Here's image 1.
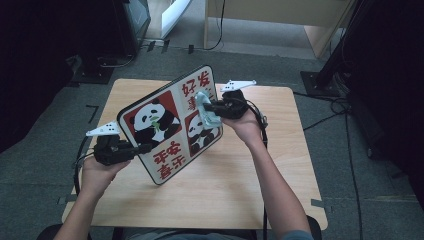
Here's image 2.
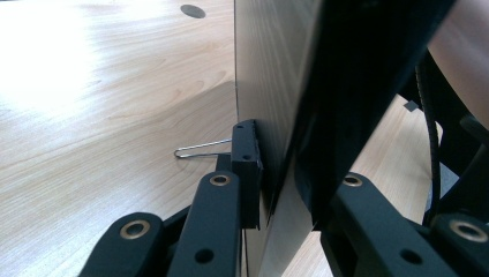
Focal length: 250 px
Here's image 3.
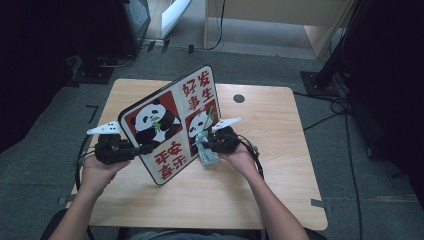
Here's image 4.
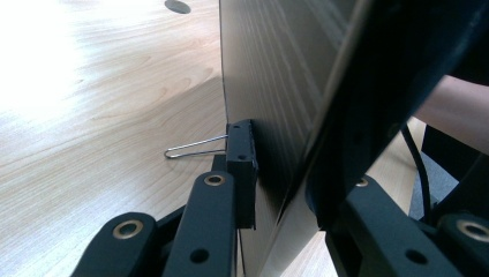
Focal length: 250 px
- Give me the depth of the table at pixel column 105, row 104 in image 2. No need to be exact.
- 28 cm
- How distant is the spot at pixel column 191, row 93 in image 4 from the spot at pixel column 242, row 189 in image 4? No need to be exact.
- 28 cm
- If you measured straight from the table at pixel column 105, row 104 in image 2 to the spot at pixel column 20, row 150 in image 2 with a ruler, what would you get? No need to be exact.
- 9 cm
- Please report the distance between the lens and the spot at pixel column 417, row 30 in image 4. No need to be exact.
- 3 cm
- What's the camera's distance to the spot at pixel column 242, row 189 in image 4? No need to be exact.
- 8 cm
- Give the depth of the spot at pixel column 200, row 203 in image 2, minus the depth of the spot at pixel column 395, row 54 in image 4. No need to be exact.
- 3 cm
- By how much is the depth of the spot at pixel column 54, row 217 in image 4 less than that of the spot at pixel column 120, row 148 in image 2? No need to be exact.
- 6 cm
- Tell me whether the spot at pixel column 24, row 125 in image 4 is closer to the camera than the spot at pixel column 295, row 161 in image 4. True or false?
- false
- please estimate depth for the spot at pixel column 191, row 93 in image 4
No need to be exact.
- 34 cm
